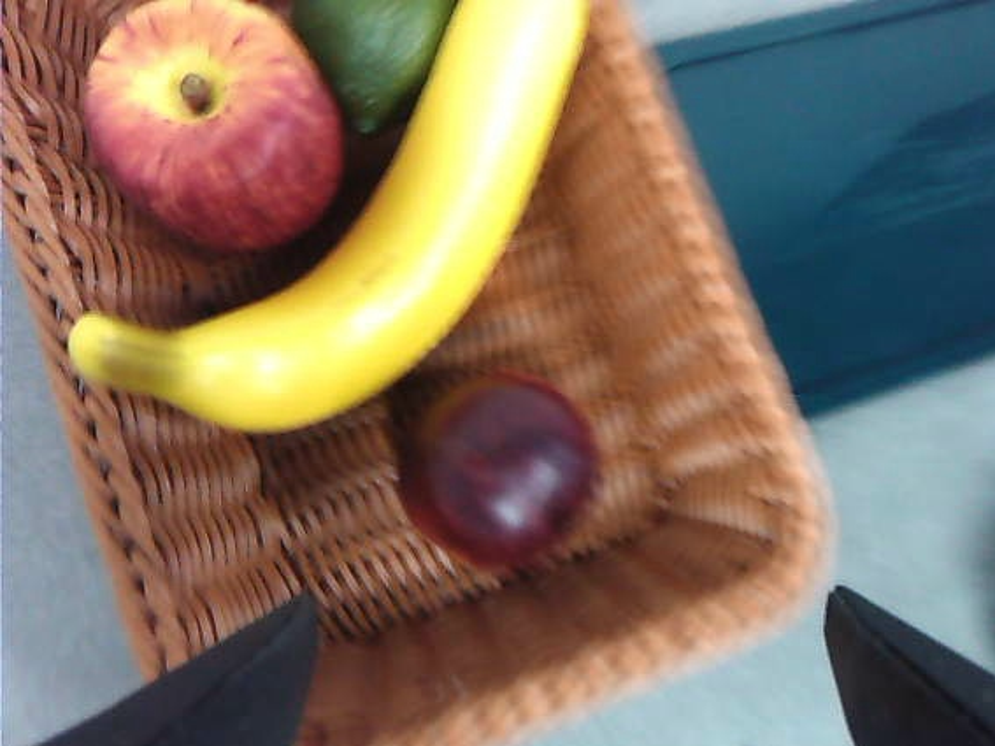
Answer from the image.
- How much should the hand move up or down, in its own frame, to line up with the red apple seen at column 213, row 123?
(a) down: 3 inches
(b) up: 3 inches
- b
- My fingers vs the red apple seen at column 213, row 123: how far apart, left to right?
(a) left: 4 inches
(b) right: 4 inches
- a
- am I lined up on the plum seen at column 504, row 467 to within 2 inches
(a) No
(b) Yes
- b
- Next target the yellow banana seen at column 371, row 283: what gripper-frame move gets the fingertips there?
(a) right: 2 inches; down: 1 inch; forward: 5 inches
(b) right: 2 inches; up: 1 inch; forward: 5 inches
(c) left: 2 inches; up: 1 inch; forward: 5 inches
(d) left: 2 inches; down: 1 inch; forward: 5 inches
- c
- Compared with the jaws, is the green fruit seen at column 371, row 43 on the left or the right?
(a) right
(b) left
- b
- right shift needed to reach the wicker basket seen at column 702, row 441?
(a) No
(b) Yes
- b
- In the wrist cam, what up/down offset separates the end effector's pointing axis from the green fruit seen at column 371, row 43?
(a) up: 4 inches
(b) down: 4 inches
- a
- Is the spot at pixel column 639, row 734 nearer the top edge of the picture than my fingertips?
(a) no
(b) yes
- a
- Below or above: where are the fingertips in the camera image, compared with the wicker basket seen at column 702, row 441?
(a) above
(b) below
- b
